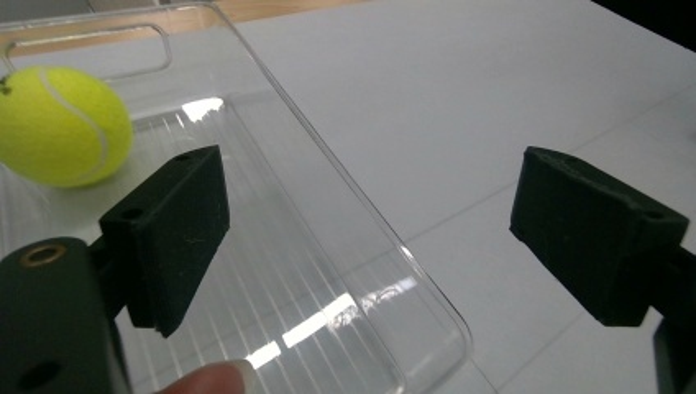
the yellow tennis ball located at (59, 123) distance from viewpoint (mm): 181
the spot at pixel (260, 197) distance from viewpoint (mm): 231
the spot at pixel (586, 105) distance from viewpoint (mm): 359
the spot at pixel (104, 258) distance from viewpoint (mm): 69
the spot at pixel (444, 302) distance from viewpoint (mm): 198
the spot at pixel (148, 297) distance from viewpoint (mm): 69
